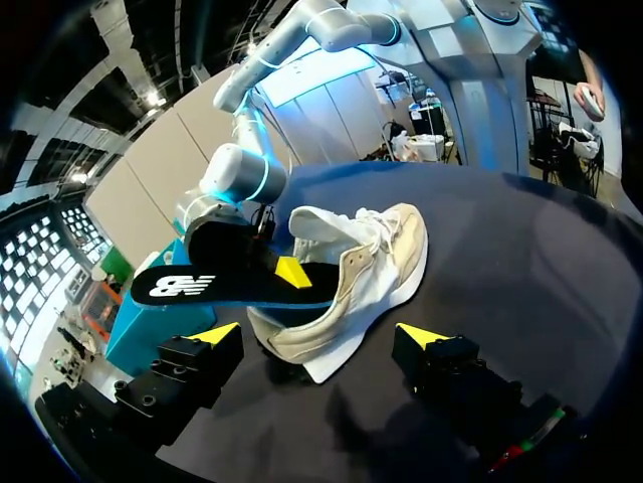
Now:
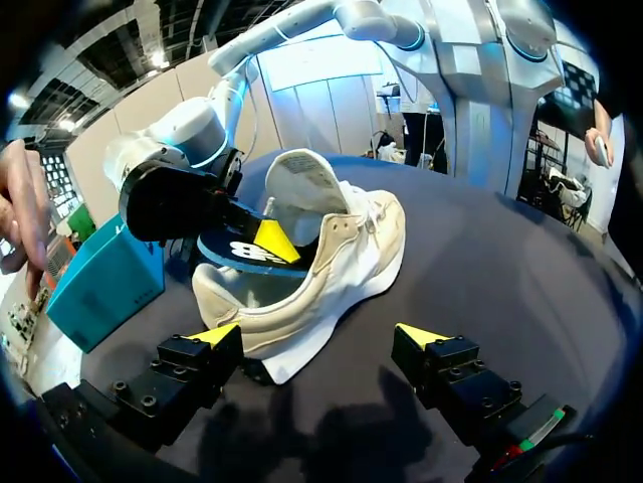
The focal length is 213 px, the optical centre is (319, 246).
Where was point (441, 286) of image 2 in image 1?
[455, 283]
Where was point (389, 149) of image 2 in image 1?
[401, 138]
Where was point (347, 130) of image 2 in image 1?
[355, 127]
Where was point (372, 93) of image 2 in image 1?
[370, 86]
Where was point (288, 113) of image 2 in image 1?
[296, 124]
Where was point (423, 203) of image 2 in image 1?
[435, 202]
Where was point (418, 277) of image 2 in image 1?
[434, 278]
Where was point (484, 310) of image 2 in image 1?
[495, 300]
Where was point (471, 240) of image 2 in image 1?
[482, 232]
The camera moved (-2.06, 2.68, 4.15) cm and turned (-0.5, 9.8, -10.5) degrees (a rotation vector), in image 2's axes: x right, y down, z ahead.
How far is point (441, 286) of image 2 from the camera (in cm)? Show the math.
In image 1: (455, 283)
Lens distortion: too large to triangulate
Estimated depth ≈ 21.7 cm
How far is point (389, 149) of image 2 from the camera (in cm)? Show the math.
In image 1: (401, 138)
Lens distortion: too large to triangulate
Estimated depth ≈ 230.4 cm
